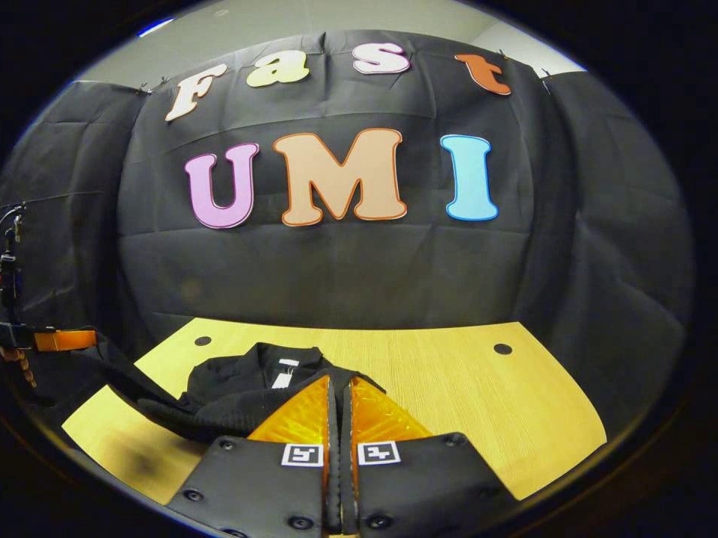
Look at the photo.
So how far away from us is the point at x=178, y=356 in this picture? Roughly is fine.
49 centimeters
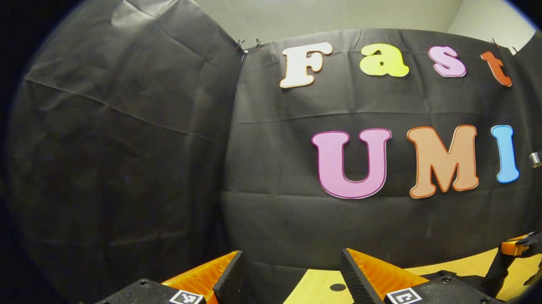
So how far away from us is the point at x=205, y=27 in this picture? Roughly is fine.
72 centimeters
